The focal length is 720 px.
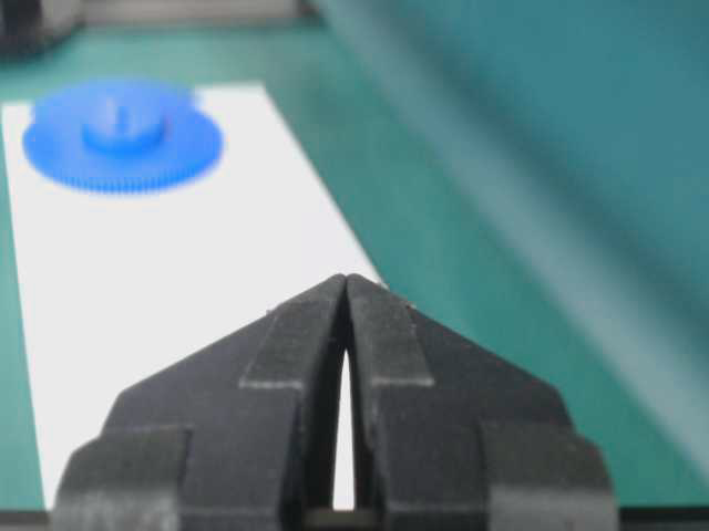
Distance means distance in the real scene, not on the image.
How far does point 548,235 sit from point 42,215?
36.7 centimetres

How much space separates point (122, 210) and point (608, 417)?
356 millimetres

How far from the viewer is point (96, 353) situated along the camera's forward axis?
423 millimetres

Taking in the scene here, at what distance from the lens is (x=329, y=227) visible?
52.6cm

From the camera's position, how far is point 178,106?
59.8 centimetres

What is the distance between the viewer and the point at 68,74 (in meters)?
0.655

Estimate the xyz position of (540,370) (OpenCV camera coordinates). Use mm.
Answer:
(117, 58, 445)

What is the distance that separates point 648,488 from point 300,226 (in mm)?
283

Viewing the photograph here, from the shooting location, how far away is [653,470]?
39.8 cm

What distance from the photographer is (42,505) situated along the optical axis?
0.355m

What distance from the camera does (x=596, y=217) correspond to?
1.635 ft

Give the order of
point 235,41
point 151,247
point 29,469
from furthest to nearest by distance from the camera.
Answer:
1. point 235,41
2. point 151,247
3. point 29,469

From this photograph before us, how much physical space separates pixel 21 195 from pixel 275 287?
207 mm

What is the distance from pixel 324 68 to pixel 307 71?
0.018 meters

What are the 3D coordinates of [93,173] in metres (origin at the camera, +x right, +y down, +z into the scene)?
(-0.189, -0.076, 0.531)

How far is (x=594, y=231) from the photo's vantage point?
50.3 centimetres

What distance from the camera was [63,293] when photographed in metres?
0.456

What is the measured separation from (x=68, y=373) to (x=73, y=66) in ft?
1.212

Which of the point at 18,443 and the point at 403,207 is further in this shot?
the point at 403,207

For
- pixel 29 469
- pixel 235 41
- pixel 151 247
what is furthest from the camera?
pixel 235 41

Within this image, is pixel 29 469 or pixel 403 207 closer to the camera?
pixel 29 469

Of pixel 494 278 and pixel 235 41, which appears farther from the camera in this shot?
pixel 235 41

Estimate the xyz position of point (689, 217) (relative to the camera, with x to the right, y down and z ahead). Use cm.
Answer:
(20.2, -3.5, 42.9)
